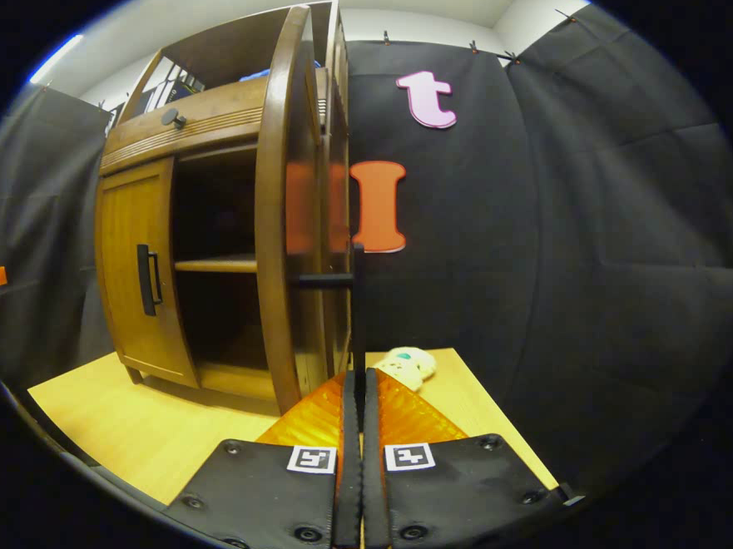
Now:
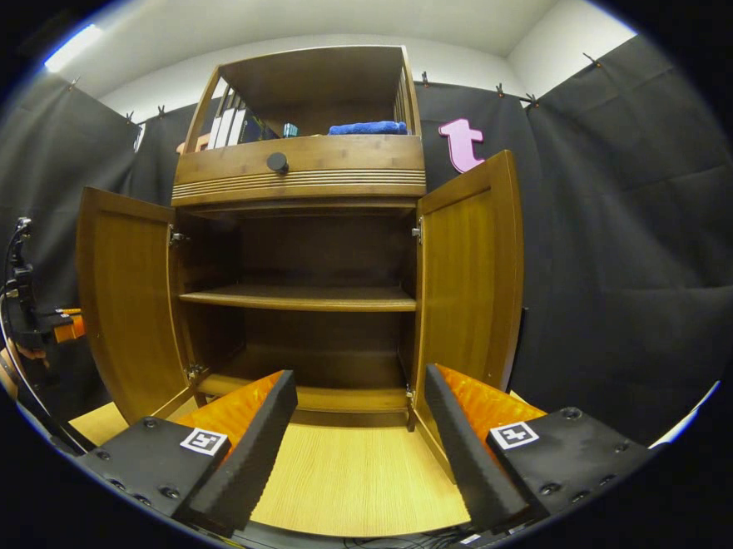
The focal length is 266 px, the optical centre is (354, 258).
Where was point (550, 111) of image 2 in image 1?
[531, 66]
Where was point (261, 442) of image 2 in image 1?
on the gripper
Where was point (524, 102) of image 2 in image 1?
[503, 60]
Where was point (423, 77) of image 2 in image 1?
[384, 36]
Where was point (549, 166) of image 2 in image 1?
[533, 121]
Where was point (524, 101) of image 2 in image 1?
[503, 58]
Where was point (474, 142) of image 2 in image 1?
[440, 94]
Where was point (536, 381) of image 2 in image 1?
[522, 372]
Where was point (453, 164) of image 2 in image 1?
[412, 115]
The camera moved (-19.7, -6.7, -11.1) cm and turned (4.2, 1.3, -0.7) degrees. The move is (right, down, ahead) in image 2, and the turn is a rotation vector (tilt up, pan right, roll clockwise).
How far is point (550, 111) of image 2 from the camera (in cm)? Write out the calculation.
In image 1: (531, 66)
Lens distortion: too large to triangulate
Estimated depth: about 83.6 cm
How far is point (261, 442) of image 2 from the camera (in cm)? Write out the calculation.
In image 1: it moves with the camera, so can't triangulate
Estimated depth: about 7.6 cm
